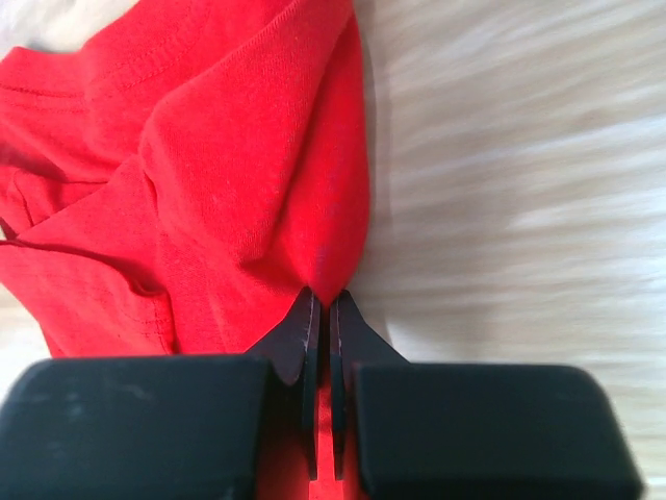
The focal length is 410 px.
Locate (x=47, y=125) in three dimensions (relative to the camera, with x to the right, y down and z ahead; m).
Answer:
(-0.136, -0.059, 0.191)

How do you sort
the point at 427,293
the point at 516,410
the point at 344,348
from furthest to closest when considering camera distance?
the point at 427,293 > the point at 344,348 > the point at 516,410

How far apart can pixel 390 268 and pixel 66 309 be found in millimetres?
179

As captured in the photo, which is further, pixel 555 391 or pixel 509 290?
pixel 509 290

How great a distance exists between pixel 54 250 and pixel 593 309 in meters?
0.229

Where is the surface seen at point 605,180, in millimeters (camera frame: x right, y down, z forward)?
(69, -17, 102)

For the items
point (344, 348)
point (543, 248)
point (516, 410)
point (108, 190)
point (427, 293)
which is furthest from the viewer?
point (108, 190)

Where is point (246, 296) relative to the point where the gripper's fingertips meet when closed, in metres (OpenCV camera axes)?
(-0.031, 0.000, 0.005)

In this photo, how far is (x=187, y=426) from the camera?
32 millimetres

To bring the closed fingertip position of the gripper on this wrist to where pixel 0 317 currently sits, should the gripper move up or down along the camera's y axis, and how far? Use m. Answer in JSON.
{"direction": "down", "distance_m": 0.031}

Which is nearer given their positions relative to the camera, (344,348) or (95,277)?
(344,348)

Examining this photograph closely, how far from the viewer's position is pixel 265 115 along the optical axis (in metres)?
0.132

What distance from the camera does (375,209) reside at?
134mm

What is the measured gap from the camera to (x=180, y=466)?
0.099ft

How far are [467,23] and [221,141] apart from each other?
84mm

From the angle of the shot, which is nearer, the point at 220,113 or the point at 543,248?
the point at 543,248

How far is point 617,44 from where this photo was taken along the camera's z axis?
0.094 meters

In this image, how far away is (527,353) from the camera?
0.404ft

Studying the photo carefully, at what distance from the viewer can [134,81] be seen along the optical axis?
0.519 ft

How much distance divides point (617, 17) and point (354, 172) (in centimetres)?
7.5

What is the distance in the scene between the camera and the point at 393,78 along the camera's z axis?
0.393ft

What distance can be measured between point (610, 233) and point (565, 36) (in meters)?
0.050

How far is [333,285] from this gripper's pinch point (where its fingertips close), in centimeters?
1.8

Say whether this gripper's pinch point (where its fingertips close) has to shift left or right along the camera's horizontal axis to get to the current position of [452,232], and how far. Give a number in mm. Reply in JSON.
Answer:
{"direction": "right", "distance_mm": 39}

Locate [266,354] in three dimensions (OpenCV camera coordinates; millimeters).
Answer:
(-14, 22, 86)

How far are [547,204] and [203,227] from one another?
4.34 inches

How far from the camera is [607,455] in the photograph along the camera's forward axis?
3.0cm
